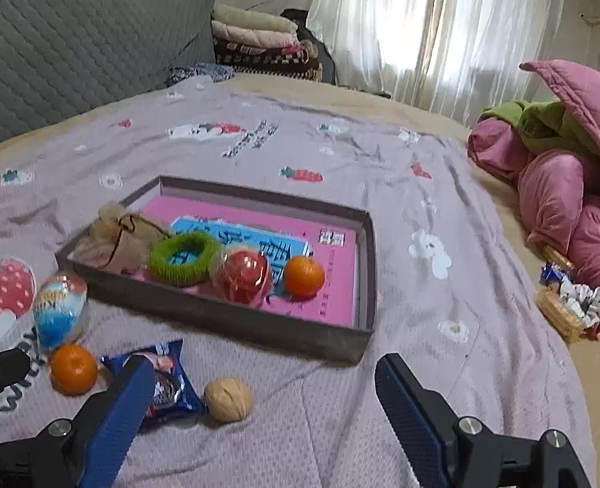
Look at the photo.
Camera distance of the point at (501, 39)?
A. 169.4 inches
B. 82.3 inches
B

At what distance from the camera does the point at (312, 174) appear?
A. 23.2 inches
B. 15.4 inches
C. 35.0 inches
A

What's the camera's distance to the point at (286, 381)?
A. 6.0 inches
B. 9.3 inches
B

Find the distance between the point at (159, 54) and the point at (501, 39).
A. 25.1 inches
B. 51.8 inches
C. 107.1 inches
C

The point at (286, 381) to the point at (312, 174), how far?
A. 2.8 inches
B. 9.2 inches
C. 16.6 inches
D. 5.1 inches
C

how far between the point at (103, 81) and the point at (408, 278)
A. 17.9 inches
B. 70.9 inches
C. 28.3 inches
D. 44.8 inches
D

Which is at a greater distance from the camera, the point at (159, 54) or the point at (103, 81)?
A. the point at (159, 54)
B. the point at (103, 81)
A

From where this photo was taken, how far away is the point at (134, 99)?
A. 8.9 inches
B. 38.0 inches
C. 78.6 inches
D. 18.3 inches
B

